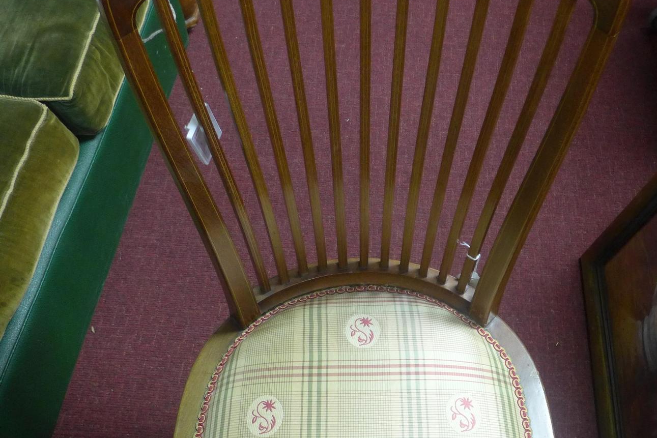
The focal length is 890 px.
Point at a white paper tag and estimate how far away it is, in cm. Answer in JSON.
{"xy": [200, 137], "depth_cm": 87.5}
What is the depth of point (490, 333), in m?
1.030
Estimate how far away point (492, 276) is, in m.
0.975
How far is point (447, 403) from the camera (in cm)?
96.7
